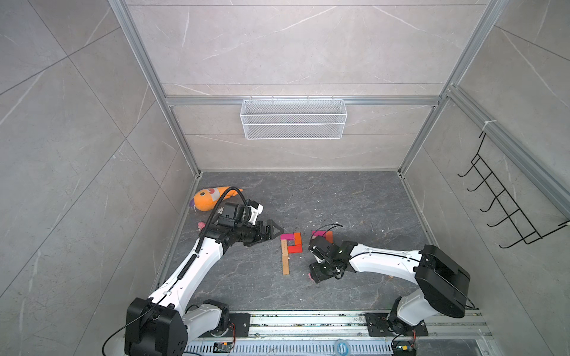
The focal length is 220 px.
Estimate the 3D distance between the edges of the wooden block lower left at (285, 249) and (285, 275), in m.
0.101
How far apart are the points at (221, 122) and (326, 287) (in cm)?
86.0
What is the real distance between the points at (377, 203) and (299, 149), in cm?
49.0
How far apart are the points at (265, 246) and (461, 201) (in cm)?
83.0
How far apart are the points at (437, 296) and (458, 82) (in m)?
0.861
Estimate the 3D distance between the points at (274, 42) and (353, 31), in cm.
27.9
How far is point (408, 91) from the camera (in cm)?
92.1
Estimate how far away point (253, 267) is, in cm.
88.5
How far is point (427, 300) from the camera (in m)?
0.473
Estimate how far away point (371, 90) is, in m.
0.918
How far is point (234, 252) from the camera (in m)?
0.922
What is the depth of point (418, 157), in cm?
116.1
